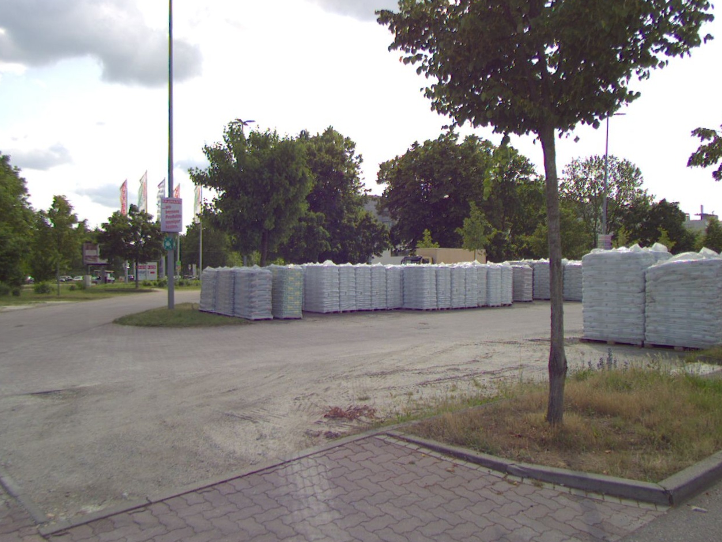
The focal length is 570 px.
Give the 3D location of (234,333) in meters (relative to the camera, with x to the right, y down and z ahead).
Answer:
(-3.19, 1.52, 14.20)

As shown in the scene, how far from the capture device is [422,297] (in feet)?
75.5

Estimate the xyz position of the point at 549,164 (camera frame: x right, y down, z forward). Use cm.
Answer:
(156, -85, 488)

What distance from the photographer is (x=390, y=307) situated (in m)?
23.2

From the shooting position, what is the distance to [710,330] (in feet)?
34.5

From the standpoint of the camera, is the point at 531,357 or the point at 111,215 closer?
the point at 531,357

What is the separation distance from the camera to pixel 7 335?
14116 millimetres

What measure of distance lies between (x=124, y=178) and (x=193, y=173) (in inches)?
1835

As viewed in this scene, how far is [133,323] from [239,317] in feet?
10.1

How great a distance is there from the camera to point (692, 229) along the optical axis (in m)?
80.8

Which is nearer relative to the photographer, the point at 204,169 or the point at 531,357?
the point at 531,357

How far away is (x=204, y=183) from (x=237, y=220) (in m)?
2.22

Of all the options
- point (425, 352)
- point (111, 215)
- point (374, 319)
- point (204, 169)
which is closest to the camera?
point (425, 352)

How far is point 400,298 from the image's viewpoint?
23.6m

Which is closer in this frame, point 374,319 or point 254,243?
point 374,319

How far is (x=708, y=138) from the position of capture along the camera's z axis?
1009cm

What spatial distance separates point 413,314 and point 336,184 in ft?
184

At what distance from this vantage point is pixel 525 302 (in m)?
28.4

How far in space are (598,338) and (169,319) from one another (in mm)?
11769

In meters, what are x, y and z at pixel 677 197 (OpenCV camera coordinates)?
(41.78, -9.40, 79.11)

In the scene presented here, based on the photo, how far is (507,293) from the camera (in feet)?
86.4

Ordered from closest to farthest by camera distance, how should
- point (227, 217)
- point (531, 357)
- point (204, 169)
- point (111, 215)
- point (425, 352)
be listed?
point (531, 357)
point (425, 352)
point (227, 217)
point (204, 169)
point (111, 215)

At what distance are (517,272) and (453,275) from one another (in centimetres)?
726
